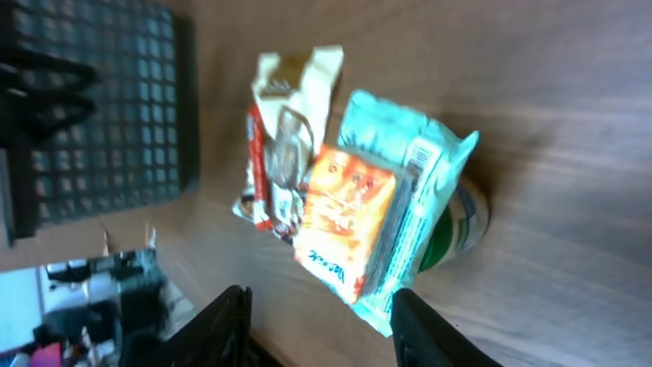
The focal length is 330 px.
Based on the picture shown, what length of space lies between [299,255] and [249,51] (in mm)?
369

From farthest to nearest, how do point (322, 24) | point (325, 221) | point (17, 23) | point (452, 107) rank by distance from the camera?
point (17, 23) → point (322, 24) → point (452, 107) → point (325, 221)

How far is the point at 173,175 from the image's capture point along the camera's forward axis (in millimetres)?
596

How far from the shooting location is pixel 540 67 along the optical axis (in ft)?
0.704

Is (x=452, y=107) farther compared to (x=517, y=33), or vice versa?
(x=452, y=107)

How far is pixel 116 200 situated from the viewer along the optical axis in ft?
1.756

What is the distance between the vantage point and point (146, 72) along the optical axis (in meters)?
0.542

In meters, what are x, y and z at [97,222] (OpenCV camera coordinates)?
(-0.577, 0.104, 0.838)

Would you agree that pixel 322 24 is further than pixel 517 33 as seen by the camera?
Yes

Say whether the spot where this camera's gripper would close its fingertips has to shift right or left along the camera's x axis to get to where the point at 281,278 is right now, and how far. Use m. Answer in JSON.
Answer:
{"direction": "left", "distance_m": 0.057}

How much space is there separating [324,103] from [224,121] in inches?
10.11

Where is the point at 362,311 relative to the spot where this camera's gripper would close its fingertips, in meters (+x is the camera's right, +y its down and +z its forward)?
(0.024, 0.045, 0.108)

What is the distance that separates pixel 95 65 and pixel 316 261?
50.1 cm

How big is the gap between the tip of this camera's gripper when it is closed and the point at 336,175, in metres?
0.090

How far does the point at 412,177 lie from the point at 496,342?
0.557ft

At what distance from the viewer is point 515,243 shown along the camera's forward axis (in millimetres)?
233

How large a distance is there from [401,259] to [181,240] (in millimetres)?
666

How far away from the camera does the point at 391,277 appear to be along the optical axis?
0.186m

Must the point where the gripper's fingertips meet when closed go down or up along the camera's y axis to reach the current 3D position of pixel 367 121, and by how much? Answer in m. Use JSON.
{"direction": "up", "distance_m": 0.070}

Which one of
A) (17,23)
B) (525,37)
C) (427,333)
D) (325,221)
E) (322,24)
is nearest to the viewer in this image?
(427,333)

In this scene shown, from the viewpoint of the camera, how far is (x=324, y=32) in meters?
0.358

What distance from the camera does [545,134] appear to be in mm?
216

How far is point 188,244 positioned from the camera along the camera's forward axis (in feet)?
2.316

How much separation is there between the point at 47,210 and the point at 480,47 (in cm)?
57.7

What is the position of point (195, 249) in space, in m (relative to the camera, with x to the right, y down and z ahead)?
(-0.265, 0.139, 0.683)

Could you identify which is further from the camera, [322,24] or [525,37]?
[322,24]

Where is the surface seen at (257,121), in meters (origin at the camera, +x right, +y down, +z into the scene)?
(-0.083, -0.076, 0.416)
